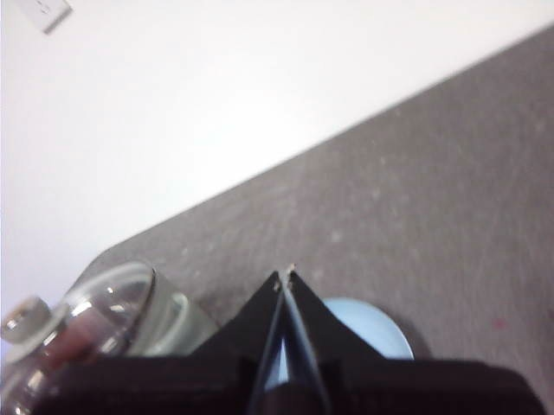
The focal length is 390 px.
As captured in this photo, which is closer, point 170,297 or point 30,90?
point 170,297

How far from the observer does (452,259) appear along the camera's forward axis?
0.392 meters

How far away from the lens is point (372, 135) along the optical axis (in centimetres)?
71.2

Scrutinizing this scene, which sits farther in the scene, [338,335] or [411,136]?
[411,136]

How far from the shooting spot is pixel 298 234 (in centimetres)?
59.0

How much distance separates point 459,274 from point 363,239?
0.139m

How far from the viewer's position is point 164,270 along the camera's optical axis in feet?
2.505

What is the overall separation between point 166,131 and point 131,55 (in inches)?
6.58

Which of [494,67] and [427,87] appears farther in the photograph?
[427,87]

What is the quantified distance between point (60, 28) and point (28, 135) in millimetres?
281

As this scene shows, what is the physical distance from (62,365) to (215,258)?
1.022ft

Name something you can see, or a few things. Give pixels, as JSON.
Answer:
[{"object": "plate", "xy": [368, 333]}]

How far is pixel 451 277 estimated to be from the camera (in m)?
0.376

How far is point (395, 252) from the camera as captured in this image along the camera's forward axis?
44.5 cm

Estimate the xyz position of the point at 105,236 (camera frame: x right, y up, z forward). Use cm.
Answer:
(-49.2, -8.3, 107.8)

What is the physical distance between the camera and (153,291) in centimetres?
38.4

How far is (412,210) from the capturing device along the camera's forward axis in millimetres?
483

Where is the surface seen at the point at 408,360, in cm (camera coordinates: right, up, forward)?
(1.9, -2.3, 5.9)
